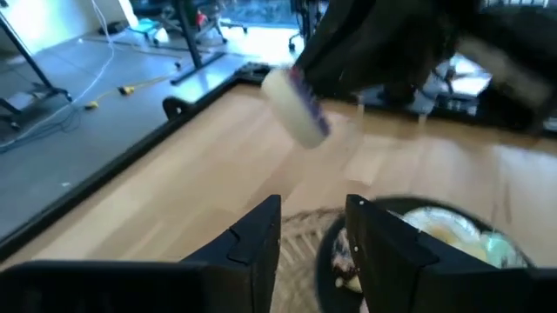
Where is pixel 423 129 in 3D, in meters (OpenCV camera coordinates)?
(0.238, -0.050, 0.469)

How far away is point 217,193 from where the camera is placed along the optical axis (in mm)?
416

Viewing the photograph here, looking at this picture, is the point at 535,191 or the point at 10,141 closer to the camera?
the point at 535,191

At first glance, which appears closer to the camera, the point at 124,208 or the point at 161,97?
the point at 124,208

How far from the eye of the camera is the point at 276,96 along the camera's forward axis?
15.2cm

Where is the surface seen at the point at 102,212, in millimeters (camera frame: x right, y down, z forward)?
(-265, 79, 414)

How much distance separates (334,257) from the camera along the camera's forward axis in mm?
272

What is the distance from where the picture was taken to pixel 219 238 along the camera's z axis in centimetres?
6.9

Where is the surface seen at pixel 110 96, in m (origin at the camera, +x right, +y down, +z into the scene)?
(-1.830, -0.675, 3.006)

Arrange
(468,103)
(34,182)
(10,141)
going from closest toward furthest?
1. (468,103)
2. (34,182)
3. (10,141)

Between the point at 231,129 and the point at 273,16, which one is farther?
the point at 273,16

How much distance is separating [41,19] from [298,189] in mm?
5429

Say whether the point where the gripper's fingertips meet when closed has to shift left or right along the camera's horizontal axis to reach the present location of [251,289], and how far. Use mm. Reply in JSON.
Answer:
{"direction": "left", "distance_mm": 17}

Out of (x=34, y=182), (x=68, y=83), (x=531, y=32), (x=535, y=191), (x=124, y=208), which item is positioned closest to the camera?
(x=531, y=32)

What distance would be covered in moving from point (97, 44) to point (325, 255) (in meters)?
5.573

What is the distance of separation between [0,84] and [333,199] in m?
4.506

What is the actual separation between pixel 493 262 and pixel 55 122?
134.87 inches

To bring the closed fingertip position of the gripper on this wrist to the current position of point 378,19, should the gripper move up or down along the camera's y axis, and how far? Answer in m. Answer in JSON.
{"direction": "up", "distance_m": 0.091}

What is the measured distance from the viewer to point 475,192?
361 millimetres

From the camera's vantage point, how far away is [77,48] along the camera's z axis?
4.437 metres

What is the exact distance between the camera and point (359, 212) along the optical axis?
0.284 feet

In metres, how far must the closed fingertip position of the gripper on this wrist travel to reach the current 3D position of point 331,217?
0.254

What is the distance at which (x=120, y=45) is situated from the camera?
4.401 meters

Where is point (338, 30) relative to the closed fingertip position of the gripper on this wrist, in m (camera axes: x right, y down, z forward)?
(0.022, -0.091, 0.046)

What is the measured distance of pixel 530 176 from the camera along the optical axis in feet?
1.207

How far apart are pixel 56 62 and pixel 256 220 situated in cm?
528.0

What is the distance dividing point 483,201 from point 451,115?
181 millimetres
